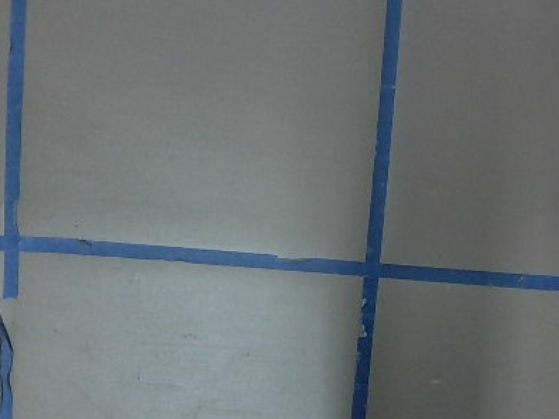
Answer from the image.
> Given 20 centimeters, is point 69,374 nearer the camera than that?
(A) Yes (B) No
(B) No
> Compute the depth of point 443,21 in camera coordinates.
(A) 42.3 centimeters (B) 87.1 centimeters
(A) 42.3 centimeters
> What's the distance from my viewpoint to point 451,385?
(A) 43.5 centimeters (B) 70.3 centimeters (C) 183.4 centimeters (D) 113.5 centimeters
(A) 43.5 centimeters
